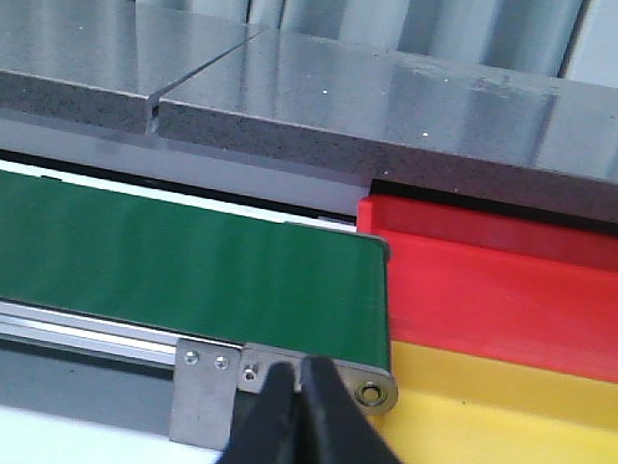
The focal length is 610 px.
Suppose the yellow plastic tray located at x=553, y=460 gets nudged to the right in the picture; would it end up more centred? -> No.
Suppose the yellow plastic tray located at x=553, y=460 and a cup placed at the exact middle of the image trade positions. Which way does the yellow plastic tray located at x=553, y=460 travel, left or right? -> Left.
